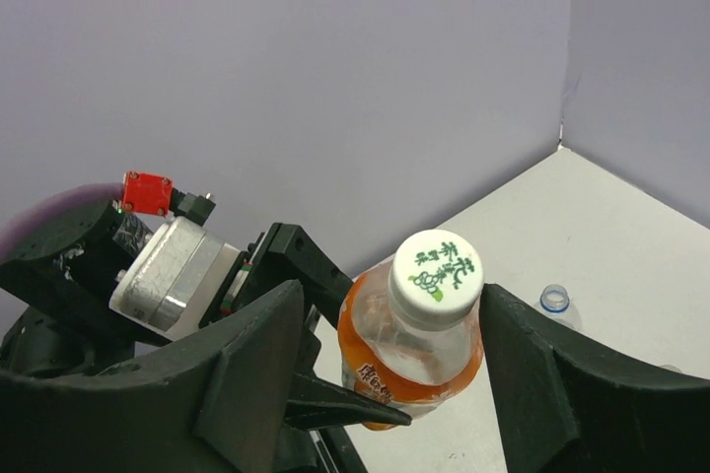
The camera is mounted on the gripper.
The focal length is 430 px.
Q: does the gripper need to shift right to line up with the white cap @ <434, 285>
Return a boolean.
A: True
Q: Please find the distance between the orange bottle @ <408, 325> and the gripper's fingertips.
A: 16 millimeters.
